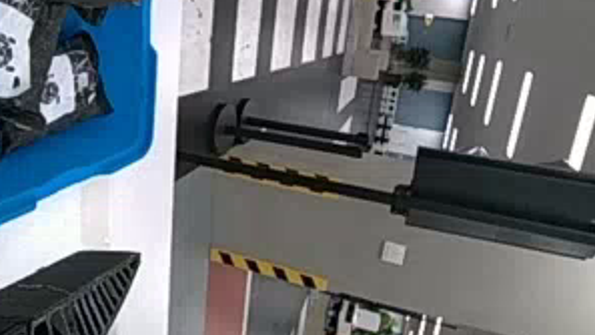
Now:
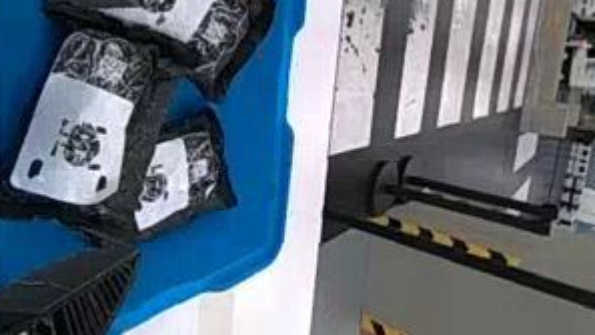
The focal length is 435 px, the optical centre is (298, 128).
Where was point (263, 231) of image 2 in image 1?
[136, 131]
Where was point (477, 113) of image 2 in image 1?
[305, 58]
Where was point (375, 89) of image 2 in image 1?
[212, 34]
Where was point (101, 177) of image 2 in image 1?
[15, 77]
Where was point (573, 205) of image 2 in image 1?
[385, 139]
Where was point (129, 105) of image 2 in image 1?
[30, 22]
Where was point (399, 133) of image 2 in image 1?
[236, 77]
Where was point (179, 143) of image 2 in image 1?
[65, 58]
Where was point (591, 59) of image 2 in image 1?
[397, 11]
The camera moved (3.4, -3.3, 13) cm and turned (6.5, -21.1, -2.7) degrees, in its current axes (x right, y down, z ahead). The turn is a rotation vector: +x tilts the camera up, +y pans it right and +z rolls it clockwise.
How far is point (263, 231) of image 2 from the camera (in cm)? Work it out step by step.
Match in image 1: (136, 131)
Lens distortion: small
Without the rotation = (136, 131) rotated by (-6.5, 21.1, 2.7) degrees = (302, 176)
Shift in y = 176 − 231 = -55 px
Pixels from centre = 176 − 128 = 48 px
Depth = (focal length × move down − pixels from centre × move ahead) ÷ shift = (435 × (-3.3) − 48 × 13) ÷ (-55) = (-1435.5 − 624) ÷ (-55) = -2059.5 ÷ (-55) = 37.4 cm
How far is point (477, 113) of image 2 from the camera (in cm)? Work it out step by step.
Match in image 1: (305, 58)
Lens distortion: small
Without the rotation = (305, 58) rotated by (-6.5, 21.1, 2.7) degrees = (475, 109)
Shift in y = 109 − 113 = -4 px, too small to triangulate
Depth by eye ≈ 406.4 cm
